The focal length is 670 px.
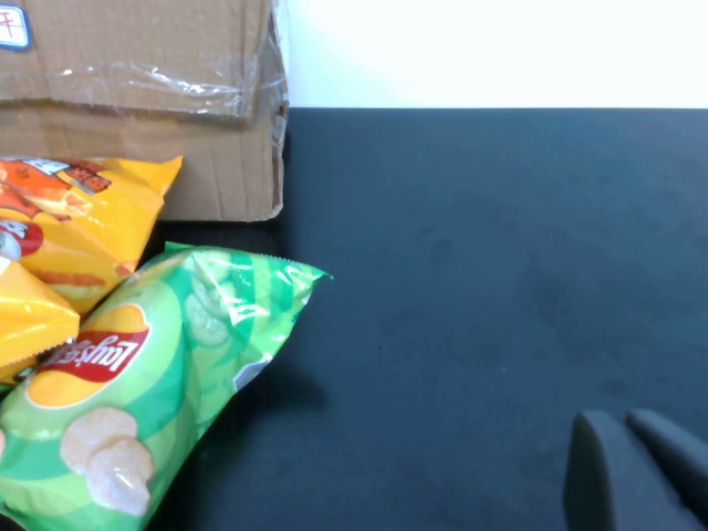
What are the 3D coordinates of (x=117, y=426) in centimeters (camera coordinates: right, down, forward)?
(-10.7, 6.7, 30.9)

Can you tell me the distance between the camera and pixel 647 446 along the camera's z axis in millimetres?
100

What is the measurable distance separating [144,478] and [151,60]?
24.4 cm

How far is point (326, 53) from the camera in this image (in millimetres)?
621

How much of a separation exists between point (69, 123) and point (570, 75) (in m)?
0.45

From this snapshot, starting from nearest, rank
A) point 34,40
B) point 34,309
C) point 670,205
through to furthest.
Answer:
point 34,309 → point 34,40 → point 670,205

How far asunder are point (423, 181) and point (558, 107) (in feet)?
0.65

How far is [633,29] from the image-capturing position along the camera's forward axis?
24.35 inches

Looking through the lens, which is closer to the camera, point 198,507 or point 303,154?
point 198,507

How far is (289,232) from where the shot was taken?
50.9 cm

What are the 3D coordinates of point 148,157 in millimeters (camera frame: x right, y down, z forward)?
(-139, -84, 463)

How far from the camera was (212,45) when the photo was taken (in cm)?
39.8

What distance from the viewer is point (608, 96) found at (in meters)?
0.66

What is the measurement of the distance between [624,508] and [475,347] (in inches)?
13.78

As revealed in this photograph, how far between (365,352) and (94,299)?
16.5cm

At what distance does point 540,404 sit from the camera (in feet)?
1.32

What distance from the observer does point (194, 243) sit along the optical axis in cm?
49.5

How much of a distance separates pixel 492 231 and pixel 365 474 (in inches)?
9.29

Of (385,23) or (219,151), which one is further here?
(385,23)

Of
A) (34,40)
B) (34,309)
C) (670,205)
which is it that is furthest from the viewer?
(670,205)

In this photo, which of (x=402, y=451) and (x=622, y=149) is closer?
(x=402, y=451)

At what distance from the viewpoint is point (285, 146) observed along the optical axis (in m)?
0.60

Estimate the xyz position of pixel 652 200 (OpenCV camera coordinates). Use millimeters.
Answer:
(249, -66, 561)
